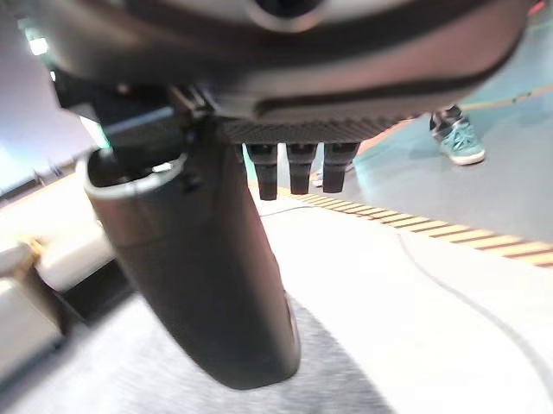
Input: In three-dimensional space, how far apart are the spot at 547,349 and the spot at 498,282? In m, please. Roughly is fine. Leave out the unit.
Output: 0.14
Input: The spot at 204,174: less than 0.04 meters from camera? Answer yes or no.
Output: No.
Input: Depth of the spot at 547,349 minus depth of the spot at 338,126? In m, please. Roughly is fine. Leave out the unit.
Output: 0.29
Input: Which one's nearer, the spot at 263,232 or the spot at 68,72?
Output: spot at 68,72
Input: how far away is the spot at 498,282 from the camera in this shot
In m, please. Roughly is fine. Leave out the unit.
Output: 0.48
Input: Can you tell how far the spot at 162,310 is from the camera? In m, please. Roughly is fine. Leave out the unit.
Output: 0.06
Input: Please determine how far apart the spot at 263,232 and the spot at 204,174 are. In m, please. Roughly is fine. Leave out the unit.
Output: 0.03
